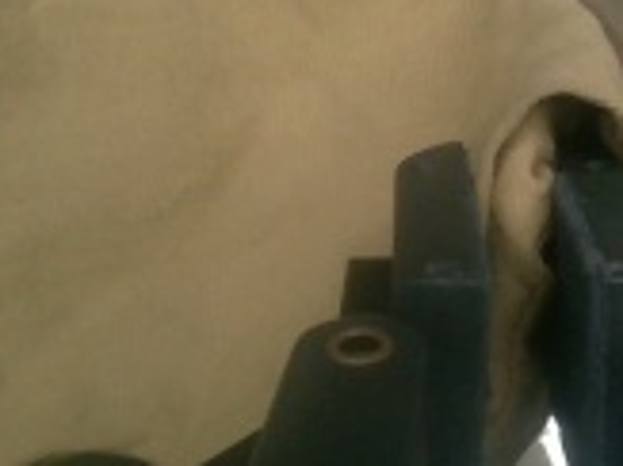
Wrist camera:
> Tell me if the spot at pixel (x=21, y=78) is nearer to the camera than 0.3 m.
Yep.
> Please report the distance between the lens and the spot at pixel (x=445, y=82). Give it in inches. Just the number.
7.3
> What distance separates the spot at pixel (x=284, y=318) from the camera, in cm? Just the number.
16.8
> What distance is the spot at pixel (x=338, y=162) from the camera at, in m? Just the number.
0.180
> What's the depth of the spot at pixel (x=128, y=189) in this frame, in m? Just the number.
0.177
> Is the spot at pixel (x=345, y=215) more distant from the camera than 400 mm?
Nope.
